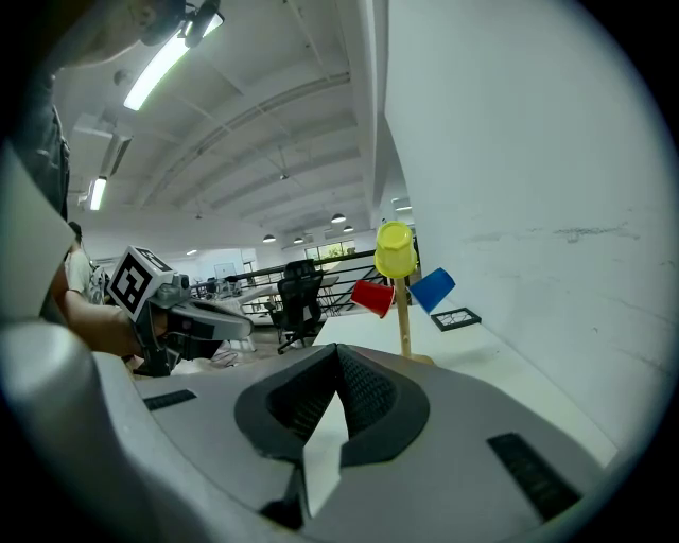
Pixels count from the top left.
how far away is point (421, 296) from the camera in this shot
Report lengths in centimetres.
The depth is 27.1 centimetres.
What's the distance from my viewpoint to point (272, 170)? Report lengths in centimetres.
Point (272, 170) sits about 341.7 centimetres away.
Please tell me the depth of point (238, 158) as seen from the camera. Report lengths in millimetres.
The camera is 2731 millimetres from point (238, 158).
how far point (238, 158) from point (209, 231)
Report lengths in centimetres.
That's roughly 284.6 centimetres.
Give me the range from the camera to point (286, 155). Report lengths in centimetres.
I'd estimate 305.4 centimetres.
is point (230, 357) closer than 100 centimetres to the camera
Nope
